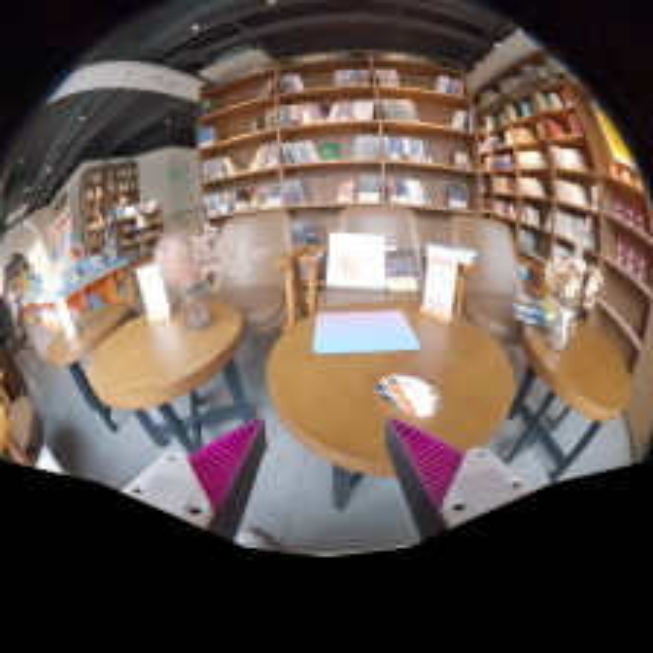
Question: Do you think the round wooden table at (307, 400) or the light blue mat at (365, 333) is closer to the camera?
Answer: the round wooden table

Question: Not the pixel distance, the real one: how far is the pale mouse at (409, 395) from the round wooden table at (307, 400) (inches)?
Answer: 7.4 inches

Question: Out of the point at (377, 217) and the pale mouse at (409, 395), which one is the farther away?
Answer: the point at (377, 217)

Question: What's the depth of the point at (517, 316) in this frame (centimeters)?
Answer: 67.6 centimeters

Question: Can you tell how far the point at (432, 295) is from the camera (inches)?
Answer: 28.6 inches

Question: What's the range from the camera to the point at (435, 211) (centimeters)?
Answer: 204.9 centimeters

